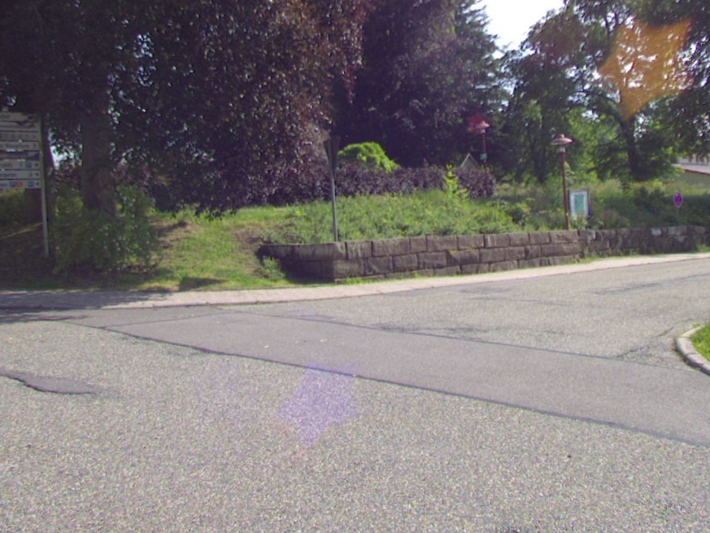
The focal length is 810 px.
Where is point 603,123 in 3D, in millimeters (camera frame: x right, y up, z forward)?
(21413, 11987, 68609)

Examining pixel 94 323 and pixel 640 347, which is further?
pixel 94 323

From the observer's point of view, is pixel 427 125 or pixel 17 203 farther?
pixel 427 125

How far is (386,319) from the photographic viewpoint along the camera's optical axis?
1053cm

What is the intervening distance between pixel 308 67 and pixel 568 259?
36.0 ft

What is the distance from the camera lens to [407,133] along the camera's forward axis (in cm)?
5668

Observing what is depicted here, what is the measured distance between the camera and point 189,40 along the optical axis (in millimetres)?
13527

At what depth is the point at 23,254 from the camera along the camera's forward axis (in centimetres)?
1536

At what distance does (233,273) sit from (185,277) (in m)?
0.97

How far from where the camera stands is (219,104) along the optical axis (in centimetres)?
1247

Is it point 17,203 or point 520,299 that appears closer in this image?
point 520,299

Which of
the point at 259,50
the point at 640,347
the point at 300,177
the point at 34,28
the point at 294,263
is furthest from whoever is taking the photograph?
the point at 294,263

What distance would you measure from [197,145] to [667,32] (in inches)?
1324

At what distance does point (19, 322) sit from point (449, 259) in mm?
9678

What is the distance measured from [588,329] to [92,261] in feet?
29.5

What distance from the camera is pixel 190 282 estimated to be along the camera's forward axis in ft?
46.7

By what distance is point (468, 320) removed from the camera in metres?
10.2

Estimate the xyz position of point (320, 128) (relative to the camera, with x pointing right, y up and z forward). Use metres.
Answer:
(-0.63, 2.52, 15.09)

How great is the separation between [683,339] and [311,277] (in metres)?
8.32

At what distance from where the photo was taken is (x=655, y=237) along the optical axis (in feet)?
93.3

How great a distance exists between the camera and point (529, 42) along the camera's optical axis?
7018 centimetres

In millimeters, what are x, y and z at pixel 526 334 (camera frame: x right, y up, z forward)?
(1914, -727, 9044)

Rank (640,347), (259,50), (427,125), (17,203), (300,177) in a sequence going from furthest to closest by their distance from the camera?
(427,125), (17,203), (300,177), (259,50), (640,347)
